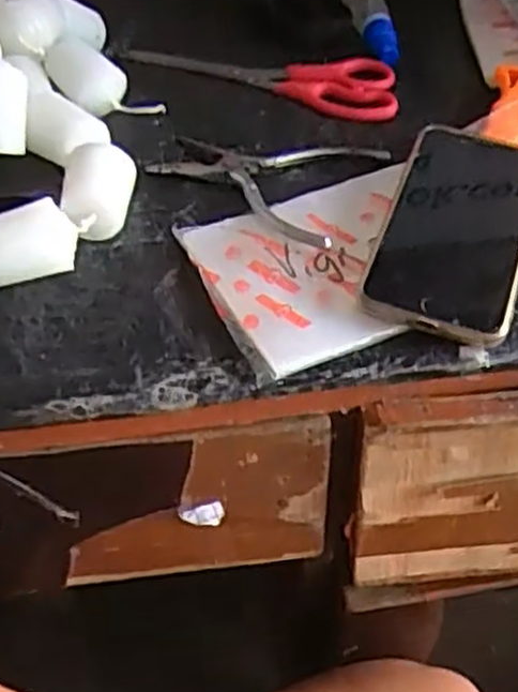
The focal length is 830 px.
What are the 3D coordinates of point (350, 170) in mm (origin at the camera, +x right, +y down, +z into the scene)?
(57, -107, 511)

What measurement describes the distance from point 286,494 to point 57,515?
124mm

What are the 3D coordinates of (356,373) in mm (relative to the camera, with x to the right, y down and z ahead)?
(49, 14, 410)

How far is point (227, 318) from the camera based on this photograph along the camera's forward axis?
1.385 ft

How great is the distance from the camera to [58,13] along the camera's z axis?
56.6cm

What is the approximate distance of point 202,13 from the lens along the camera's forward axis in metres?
0.66

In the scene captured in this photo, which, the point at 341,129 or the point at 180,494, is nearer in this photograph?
the point at 180,494

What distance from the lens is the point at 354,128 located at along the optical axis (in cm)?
54.7

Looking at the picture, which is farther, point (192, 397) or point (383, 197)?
point (383, 197)

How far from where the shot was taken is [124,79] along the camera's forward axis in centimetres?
54.5

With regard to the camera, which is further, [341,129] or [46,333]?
[341,129]

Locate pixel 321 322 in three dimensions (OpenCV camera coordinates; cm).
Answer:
(3.2, -1.1, 42.0)

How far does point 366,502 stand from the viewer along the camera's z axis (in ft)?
1.49

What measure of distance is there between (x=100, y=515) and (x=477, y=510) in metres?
0.21

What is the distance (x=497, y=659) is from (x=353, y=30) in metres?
0.57

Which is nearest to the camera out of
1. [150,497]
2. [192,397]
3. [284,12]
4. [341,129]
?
[192,397]

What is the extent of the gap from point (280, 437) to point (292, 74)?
28.2 centimetres

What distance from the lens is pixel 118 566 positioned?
1.555 feet

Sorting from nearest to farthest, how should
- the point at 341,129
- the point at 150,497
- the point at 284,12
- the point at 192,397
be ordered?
the point at 192,397 → the point at 150,497 → the point at 341,129 → the point at 284,12

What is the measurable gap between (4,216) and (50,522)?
16.2 cm

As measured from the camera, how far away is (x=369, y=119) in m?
0.56

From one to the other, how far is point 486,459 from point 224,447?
0.14 m

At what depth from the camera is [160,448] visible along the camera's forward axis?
0.42m
